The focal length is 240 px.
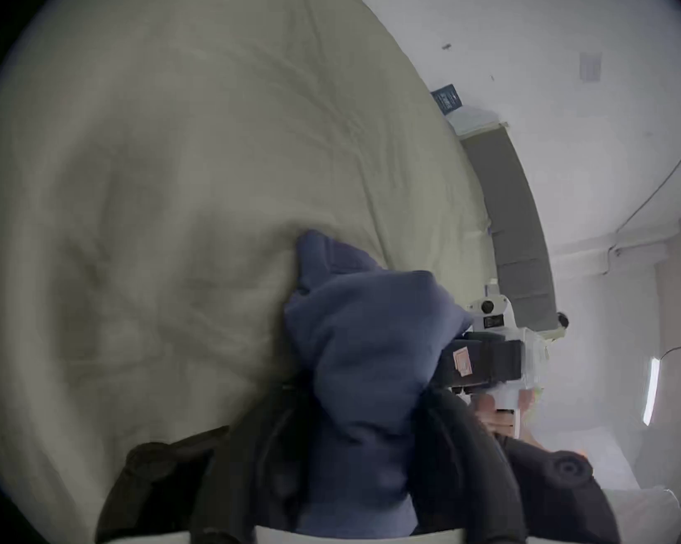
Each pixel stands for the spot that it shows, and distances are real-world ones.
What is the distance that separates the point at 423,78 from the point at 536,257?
1.025m

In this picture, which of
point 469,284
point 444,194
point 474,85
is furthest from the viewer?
point 474,85

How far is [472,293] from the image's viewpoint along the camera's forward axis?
1.584 feet

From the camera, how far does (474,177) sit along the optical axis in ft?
3.126

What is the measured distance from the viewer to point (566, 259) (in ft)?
8.568

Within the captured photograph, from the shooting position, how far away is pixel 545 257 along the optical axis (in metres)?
0.814

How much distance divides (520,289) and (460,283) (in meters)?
0.764

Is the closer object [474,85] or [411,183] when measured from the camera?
[411,183]

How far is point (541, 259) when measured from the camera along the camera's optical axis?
825 millimetres

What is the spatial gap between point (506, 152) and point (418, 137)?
1065 millimetres

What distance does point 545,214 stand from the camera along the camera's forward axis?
6.680ft

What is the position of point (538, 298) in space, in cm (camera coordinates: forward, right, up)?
(81.4, 90.3, -11.8)

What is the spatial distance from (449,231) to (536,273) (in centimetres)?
85.1

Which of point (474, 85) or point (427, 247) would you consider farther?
point (474, 85)

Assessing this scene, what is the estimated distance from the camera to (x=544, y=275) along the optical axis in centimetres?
81.0

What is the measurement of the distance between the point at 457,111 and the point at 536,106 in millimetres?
528

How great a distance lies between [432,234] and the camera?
0.297m

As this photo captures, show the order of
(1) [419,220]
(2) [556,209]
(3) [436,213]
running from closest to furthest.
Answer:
(1) [419,220] < (3) [436,213] < (2) [556,209]

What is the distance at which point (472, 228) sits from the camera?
61.8cm

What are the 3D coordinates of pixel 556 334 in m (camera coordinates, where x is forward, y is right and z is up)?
(0.745, 0.989, -0.287)

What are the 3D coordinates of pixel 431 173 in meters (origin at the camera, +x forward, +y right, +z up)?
(0.354, 0.150, 0.168)

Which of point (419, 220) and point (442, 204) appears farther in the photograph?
point (442, 204)

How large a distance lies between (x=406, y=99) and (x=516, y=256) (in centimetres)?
91.6
